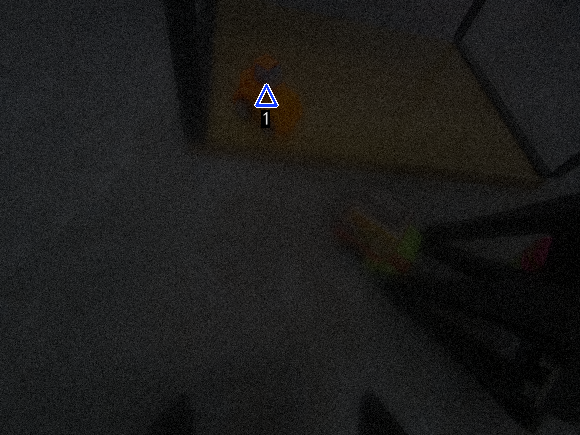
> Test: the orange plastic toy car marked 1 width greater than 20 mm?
yes
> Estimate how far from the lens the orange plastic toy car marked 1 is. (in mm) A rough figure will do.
179
